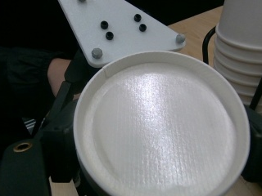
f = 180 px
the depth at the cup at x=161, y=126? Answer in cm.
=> 7.6 cm
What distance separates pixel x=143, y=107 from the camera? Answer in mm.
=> 80 mm
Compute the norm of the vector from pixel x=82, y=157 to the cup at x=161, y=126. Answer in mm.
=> 34 mm
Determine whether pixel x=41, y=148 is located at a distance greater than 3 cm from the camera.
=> yes
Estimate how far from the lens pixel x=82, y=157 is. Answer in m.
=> 0.066 m
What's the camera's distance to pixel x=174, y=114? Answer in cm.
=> 7.8 cm
